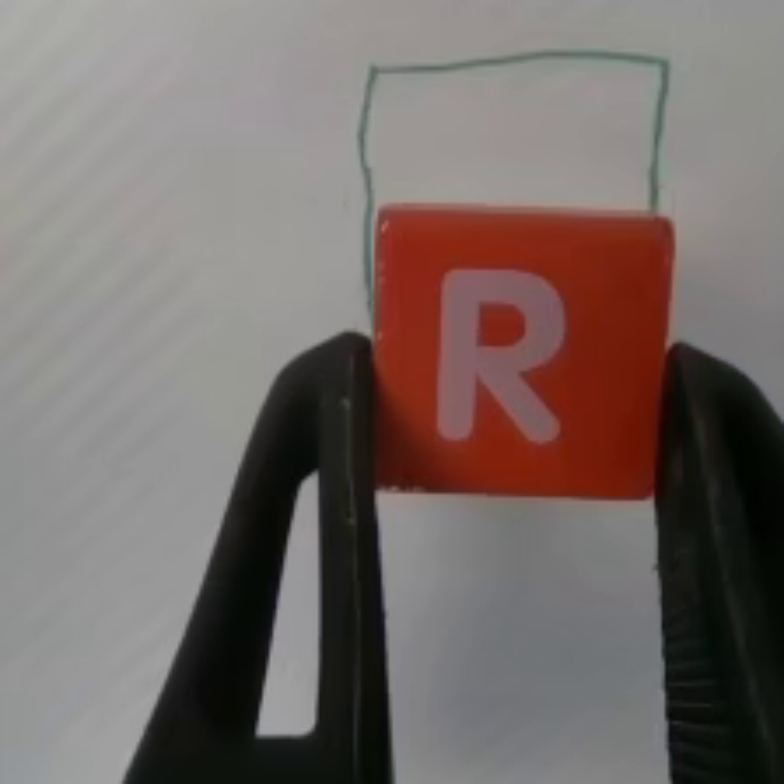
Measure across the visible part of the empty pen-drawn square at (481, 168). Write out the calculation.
Physical span ≈ 4.2 cm
Edge pixels: (362, 179), (659, 152)
Span in the image = √((659 − 362)² + (179 − 152)²) = 298 px
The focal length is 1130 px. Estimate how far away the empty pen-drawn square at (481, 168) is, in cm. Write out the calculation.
Depth = focal length × physical span ÷ span in the image = 1130 × 4.2 ÷ 298 = 15.9 cm
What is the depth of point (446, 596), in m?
0.179
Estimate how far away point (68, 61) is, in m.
0.157
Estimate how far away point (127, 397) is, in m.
0.170
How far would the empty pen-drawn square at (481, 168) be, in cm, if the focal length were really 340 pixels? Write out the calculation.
Depth = focal length × physical span ÷ span in the image = 340 × 4.2 ÷ 298 = 4.8 cm
